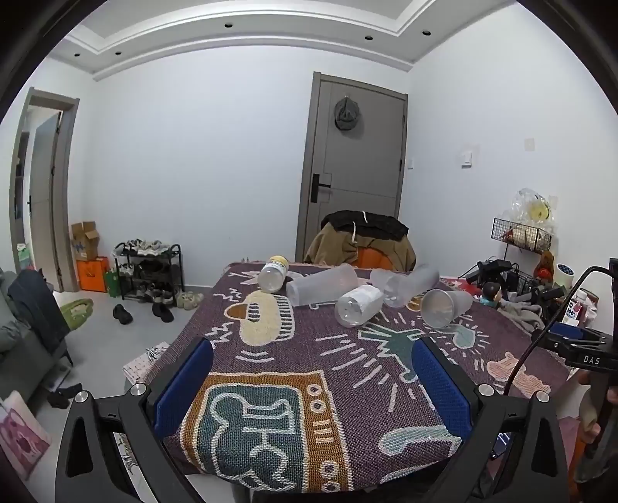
The camera's distance to the point at <353, 404> comes out to 27.3 cm.
In the comparison between the point at <417, 119> and the point at <355, 416>, the closer to the camera is the point at <355, 416>.
The z-distance from the camera to the point at <476, 165> is 103.0 cm.
Seen from the camera, of the point at <272, 457> and the point at <258, 399> the further one is the point at <258, 399>.
The point at <399, 247> is at a depth of 128.6 cm.
